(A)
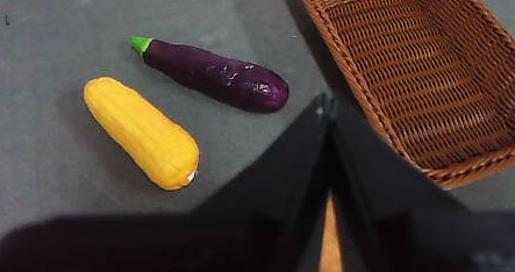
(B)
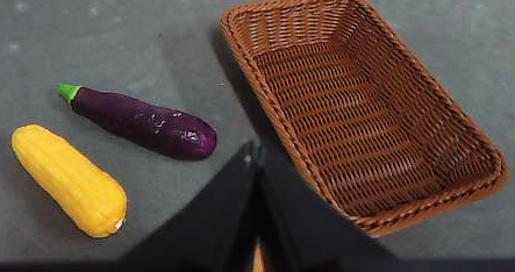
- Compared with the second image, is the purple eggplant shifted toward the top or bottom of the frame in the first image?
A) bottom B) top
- B
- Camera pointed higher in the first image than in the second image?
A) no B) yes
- A
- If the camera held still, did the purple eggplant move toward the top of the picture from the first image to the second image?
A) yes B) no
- B
